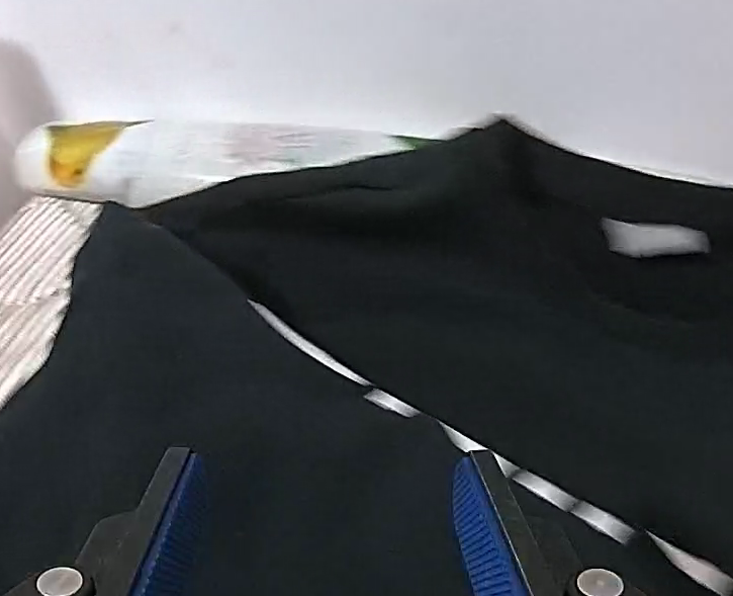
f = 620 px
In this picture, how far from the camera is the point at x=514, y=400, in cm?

23.3 centimetres

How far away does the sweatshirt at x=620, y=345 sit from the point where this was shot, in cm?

24.5 centimetres

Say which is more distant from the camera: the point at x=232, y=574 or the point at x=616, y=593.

The point at x=232, y=574

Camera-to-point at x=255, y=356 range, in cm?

24.9 centimetres

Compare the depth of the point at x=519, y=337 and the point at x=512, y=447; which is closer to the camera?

The point at x=512, y=447

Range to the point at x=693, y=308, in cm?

24.2 centimetres

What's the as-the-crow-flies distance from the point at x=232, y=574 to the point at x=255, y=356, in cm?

8.9 centimetres

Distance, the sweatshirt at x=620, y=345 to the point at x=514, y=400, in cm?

5.4 centimetres

